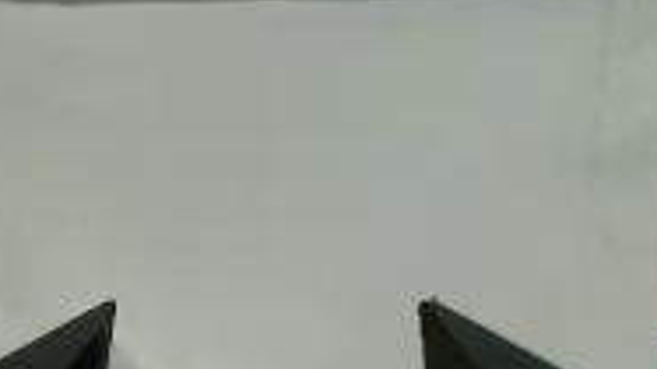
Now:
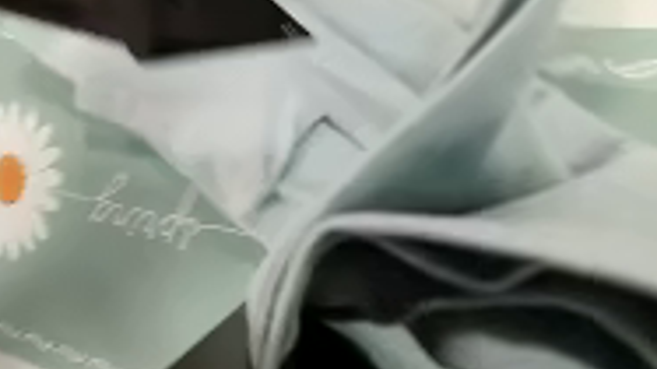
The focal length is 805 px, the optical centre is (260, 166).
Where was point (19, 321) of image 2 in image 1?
out of view
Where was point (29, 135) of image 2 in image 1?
out of view
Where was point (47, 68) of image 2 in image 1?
out of view
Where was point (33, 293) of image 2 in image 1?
out of view
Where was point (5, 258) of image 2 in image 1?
out of view
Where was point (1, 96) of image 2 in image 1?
out of view
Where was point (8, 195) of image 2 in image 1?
out of view
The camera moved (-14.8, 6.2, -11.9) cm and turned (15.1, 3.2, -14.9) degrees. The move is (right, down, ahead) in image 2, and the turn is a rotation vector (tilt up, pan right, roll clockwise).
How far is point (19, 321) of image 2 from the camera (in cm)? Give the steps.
Same point in image 1: out of view, so can't triangulate
Depth: about 61.4 cm
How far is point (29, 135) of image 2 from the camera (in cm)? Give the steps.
Same point in image 1: out of view, so can't triangulate
Depth: about 61.9 cm
